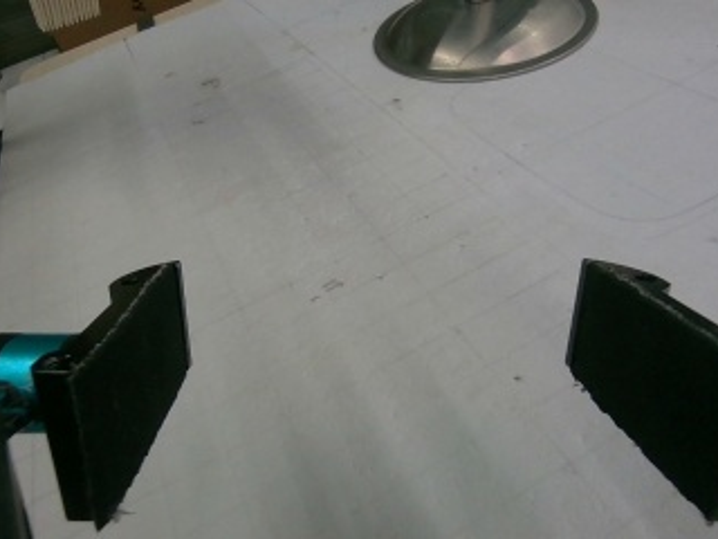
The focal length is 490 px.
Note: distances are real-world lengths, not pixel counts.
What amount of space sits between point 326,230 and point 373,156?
0.194 ft

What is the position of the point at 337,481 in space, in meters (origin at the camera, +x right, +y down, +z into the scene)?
(-0.007, 0.068, 0.157)

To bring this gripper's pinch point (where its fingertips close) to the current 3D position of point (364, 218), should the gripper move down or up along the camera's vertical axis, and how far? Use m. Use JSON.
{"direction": "up", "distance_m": 0.031}

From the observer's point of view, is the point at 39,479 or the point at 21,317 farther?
the point at 21,317

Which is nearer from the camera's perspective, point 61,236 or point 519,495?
point 519,495

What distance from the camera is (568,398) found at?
163 millimetres

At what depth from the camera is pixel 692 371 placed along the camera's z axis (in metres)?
0.07

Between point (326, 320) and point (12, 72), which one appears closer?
point (326, 320)

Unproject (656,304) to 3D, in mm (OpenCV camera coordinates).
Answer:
(46, 5, 78)

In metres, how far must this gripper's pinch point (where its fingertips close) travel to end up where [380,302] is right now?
0.09

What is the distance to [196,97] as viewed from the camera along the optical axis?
0.36 meters

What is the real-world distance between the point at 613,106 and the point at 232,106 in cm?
23.6

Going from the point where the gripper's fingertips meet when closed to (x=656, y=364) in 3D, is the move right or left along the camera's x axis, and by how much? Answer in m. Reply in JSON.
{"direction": "right", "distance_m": 0.044}

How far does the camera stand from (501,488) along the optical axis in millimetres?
148

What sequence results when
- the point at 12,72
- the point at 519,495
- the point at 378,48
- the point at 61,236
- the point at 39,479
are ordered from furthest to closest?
the point at 12,72 > the point at 378,48 > the point at 61,236 > the point at 39,479 > the point at 519,495

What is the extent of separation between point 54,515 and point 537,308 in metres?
0.19

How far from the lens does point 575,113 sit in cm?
26.4

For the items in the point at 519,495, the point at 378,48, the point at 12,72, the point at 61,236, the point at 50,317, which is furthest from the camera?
the point at 12,72

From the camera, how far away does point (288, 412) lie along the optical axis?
0.577 ft

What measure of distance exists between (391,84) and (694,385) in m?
0.28

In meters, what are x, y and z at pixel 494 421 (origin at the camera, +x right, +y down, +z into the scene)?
(0.044, 0.049, 0.162)

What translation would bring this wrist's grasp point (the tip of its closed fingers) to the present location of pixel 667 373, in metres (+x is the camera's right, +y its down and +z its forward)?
(0.044, 0.009, -0.037)

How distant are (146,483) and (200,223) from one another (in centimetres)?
13.6

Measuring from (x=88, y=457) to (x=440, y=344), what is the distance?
138 millimetres

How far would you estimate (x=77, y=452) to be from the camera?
0.06m

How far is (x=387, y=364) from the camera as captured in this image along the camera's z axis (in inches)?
7.17

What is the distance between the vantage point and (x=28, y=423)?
65 millimetres
